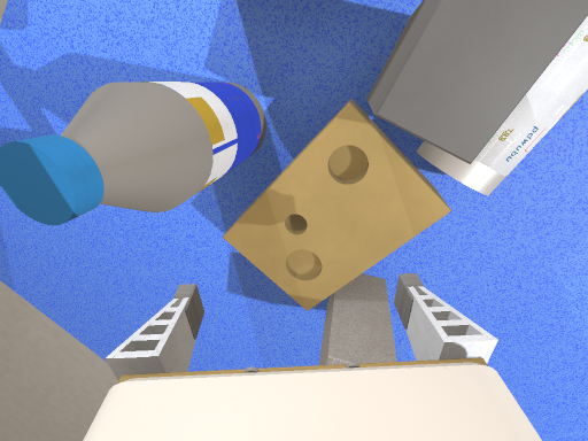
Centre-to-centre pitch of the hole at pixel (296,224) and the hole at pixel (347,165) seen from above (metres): 0.06
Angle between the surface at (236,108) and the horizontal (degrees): 90
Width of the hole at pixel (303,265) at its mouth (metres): 0.03
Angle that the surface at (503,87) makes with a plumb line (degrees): 90
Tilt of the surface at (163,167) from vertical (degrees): 29
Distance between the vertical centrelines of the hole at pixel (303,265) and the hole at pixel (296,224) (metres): 0.04
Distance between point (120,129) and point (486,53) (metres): 0.14
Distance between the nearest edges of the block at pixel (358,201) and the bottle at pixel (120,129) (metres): 0.03
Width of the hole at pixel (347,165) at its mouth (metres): 0.03
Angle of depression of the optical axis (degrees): 62
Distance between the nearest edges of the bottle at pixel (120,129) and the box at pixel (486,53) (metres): 0.08
